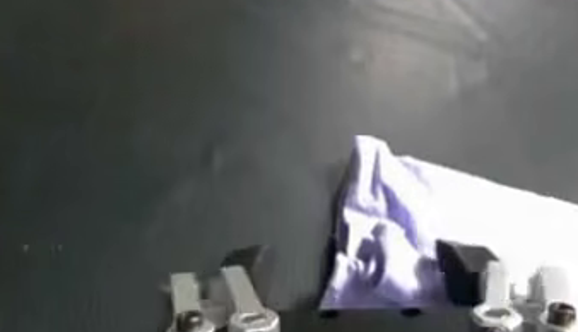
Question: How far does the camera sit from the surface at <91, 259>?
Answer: Approximately 22.2 cm.

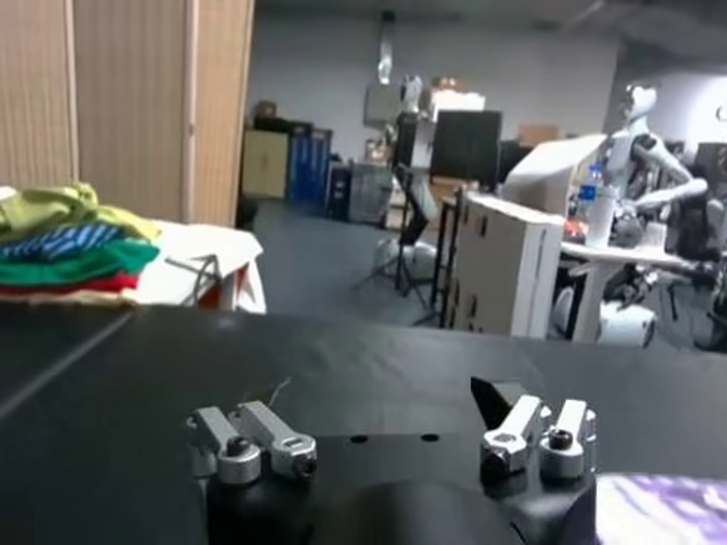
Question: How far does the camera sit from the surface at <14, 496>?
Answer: Approximately 32.3 cm.

